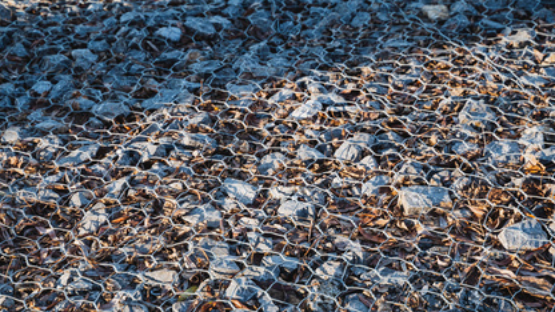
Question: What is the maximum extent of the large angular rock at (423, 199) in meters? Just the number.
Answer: 0.13

